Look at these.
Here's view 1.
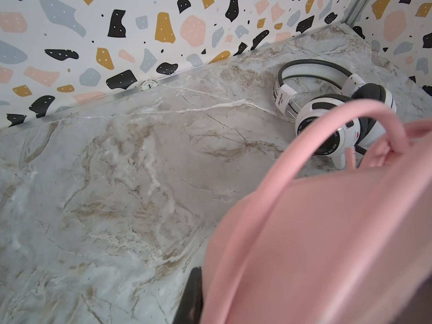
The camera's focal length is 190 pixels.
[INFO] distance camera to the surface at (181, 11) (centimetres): 36.7
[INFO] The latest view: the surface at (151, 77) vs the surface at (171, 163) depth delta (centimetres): 10.0
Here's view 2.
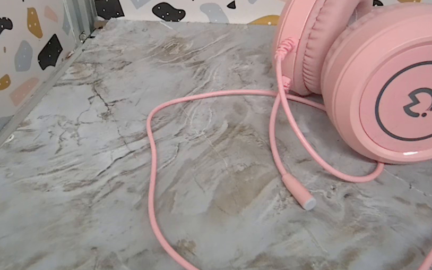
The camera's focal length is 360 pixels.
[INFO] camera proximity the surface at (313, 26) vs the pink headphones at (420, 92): pink headphones at (420, 92)
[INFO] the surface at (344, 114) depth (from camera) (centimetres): 25.6
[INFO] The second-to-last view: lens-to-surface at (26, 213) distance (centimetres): 27.8
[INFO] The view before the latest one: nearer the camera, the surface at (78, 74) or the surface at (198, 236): surface at (198, 236)
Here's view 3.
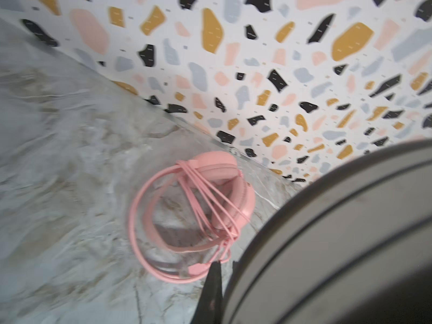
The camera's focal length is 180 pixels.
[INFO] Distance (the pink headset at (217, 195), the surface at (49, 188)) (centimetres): 22.8
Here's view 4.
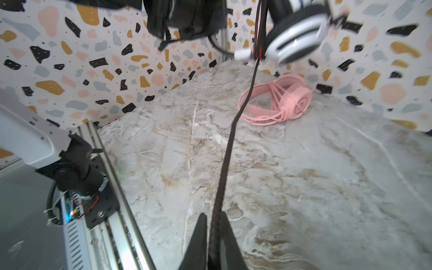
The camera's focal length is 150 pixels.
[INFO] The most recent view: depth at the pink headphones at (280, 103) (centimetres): 46.6
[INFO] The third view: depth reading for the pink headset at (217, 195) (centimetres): 30.8
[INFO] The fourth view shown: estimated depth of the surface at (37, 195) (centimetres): 40.7
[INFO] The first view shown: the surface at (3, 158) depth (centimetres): 31.1
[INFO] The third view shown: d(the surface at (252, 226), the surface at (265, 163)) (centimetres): 24.2
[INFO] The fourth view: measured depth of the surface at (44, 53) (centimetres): 45.2
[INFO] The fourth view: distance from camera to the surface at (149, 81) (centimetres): 69.0
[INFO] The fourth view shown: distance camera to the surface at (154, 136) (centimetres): 51.6
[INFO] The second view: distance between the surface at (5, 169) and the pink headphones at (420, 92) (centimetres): 31.0
